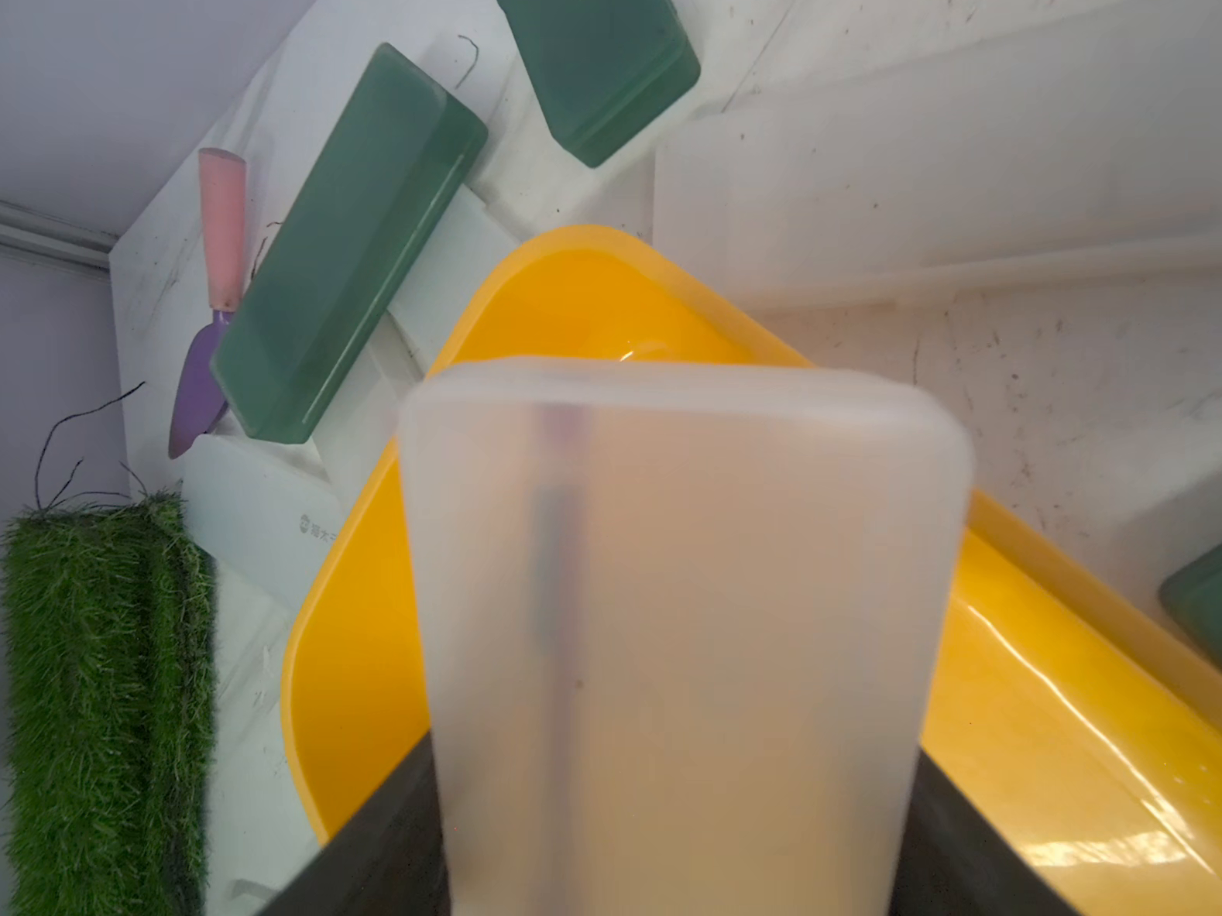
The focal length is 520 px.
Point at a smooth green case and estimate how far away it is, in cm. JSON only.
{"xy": [403, 145], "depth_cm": 25.4}
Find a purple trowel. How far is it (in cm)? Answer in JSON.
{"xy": [223, 167], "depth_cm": 35.3}
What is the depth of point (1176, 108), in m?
0.139
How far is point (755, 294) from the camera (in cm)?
19.0
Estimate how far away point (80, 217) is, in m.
0.508
